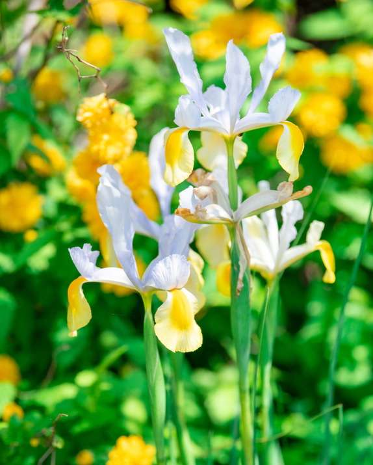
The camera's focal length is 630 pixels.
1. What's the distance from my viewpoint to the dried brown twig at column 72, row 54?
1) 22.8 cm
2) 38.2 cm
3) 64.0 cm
2) 38.2 cm
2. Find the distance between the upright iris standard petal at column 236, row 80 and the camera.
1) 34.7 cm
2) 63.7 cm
1) 34.7 cm
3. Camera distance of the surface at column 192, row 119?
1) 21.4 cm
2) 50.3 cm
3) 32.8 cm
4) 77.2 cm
3) 32.8 cm
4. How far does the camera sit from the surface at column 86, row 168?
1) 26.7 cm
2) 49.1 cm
2) 49.1 cm
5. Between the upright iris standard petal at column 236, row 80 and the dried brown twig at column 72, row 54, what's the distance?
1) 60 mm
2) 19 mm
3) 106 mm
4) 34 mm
3) 106 mm
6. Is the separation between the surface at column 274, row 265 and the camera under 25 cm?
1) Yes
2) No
2) No
